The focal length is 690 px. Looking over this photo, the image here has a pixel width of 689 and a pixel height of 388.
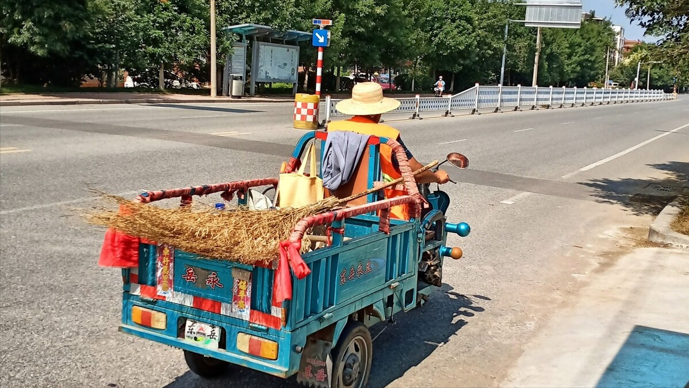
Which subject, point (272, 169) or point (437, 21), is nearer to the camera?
point (272, 169)

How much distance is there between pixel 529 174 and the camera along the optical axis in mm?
13531

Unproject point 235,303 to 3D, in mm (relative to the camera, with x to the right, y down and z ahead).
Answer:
(-528, 529, 3330)

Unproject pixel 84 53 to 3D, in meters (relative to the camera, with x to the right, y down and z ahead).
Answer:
(-10.71, -5.79, 28.38)

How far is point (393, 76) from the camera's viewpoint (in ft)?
214

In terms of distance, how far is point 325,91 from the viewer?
43531mm

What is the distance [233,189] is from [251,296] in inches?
53.4

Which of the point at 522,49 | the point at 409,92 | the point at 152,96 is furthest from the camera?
the point at 522,49

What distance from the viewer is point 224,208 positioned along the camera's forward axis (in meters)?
4.05

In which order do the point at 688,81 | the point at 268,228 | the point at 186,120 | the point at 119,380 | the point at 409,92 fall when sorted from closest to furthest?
the point at 268,228
the point at 119,380
the point at 688,81
the point at 186,120
the point at 409,92

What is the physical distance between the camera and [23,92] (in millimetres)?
25375

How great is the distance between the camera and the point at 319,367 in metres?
3.51

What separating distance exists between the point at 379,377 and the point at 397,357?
13.4 inches

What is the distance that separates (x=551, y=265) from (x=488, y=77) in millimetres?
60217

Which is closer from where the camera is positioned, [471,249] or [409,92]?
[471,249]

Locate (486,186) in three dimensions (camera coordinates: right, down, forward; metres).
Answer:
(2.42, -0.13, 11.70)

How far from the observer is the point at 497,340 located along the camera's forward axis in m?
5.05

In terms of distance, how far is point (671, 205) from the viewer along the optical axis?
982cm

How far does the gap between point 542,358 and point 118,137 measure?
11.3 metres

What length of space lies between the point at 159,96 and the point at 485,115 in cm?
1411

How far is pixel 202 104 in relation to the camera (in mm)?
26703

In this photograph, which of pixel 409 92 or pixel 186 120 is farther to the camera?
pixel 409 92

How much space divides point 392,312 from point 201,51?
3117cm
